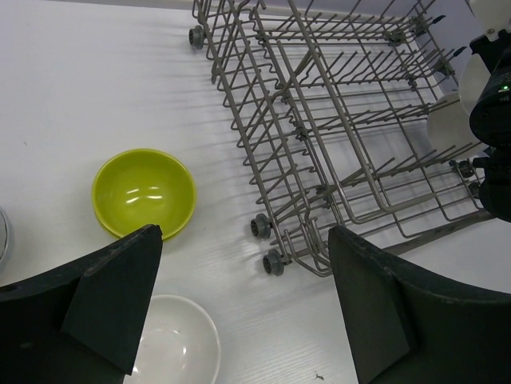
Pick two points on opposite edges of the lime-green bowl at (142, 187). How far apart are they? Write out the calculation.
Real size ~ 11.2 cm
Edge pixels: (92, 191), (195, 196)
Size in pixels = sqrt((195 - 92)**2 + (196 - 191)**2) = 103 px
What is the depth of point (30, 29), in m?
0.448
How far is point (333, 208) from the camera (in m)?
0.489
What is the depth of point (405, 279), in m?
0.080
